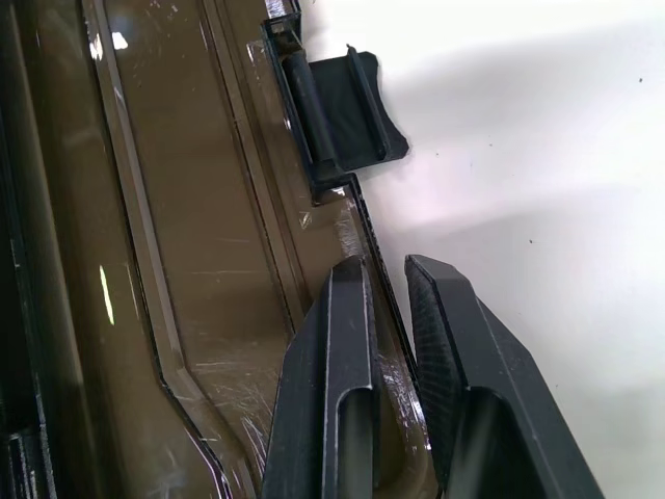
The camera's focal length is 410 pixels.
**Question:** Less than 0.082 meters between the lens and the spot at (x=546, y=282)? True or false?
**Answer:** false

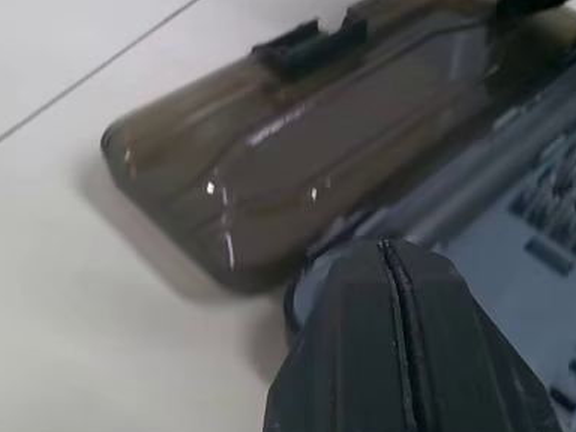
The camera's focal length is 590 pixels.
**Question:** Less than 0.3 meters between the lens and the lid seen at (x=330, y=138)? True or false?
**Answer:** true

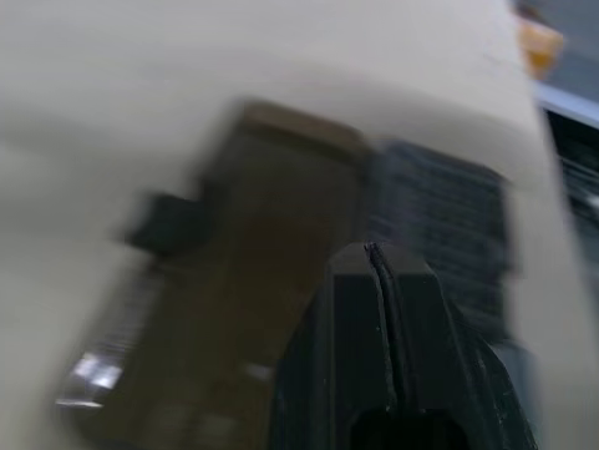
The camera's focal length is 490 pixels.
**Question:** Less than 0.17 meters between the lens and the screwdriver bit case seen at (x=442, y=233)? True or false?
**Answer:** false

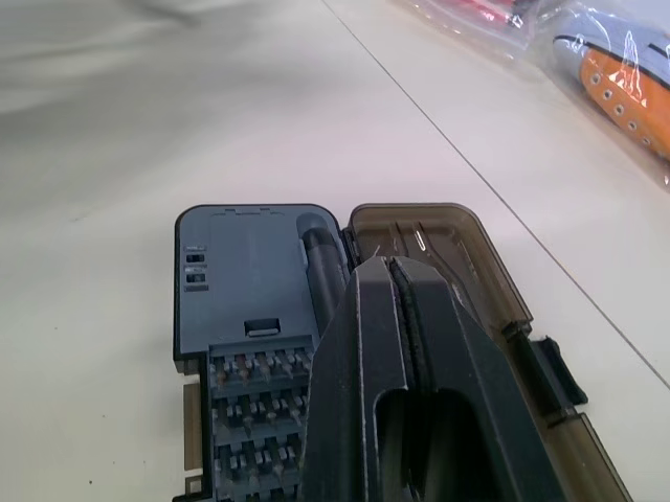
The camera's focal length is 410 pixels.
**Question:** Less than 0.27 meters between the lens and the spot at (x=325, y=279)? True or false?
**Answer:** true

